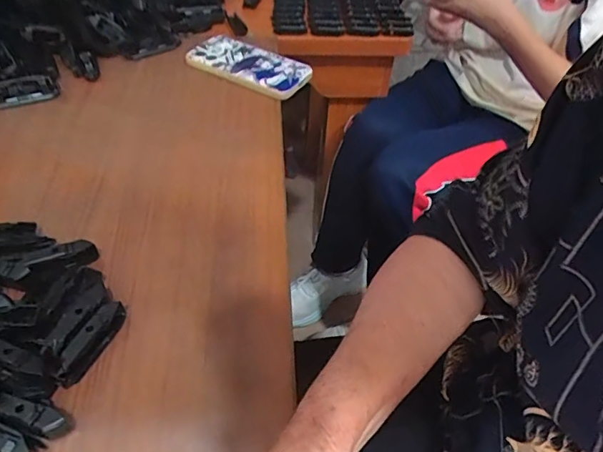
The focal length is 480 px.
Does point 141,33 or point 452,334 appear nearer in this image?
point 452,334

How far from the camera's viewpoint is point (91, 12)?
637mm

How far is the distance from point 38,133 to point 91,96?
0.277 ft

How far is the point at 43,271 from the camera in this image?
39.5cm

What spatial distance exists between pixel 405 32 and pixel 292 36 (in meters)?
0.177

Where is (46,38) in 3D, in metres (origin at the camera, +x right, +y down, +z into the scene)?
(-0.319, -0.235, 0.604)

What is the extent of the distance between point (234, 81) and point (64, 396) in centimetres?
43.1

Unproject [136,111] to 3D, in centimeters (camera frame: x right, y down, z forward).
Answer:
(-20.1, -13.9, 58.9)

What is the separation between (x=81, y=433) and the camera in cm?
32.4

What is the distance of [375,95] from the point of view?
82.9cm

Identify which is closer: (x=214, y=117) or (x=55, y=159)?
(x=55, y=159)

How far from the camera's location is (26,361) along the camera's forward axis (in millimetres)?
321

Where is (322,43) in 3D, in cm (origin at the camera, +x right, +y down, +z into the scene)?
(3.1, -27.5, 73.0)

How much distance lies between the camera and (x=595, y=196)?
249mm

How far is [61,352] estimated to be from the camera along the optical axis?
0.342m

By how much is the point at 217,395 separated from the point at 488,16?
65.6 centimetres

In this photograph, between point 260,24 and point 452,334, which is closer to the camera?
point 452,334

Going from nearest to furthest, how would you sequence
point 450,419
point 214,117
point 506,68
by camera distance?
point 450,419 < point 214,117 < point 506,68

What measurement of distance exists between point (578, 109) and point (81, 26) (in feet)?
1.931

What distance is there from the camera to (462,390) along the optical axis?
40.2cm

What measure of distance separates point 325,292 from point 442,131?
1.409ft

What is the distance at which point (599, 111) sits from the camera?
24.6cm

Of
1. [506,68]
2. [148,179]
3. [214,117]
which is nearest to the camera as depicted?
[148,179]
